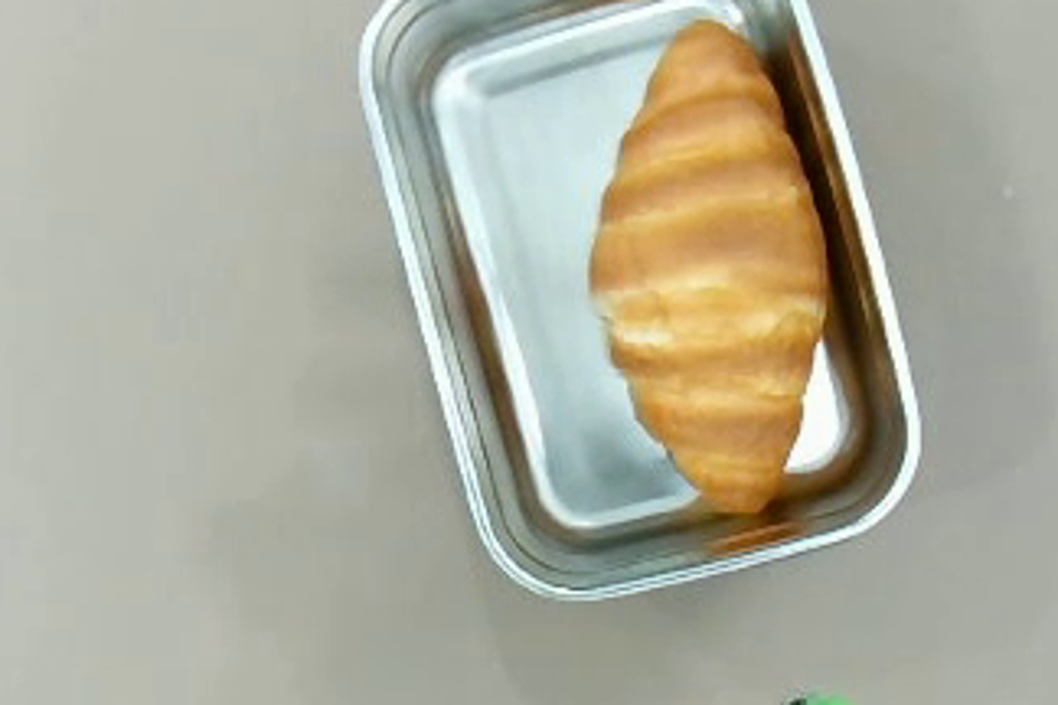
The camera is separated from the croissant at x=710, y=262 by 323 mm.
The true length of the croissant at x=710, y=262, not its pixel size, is 147 mm.
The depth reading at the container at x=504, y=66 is 372 mm.
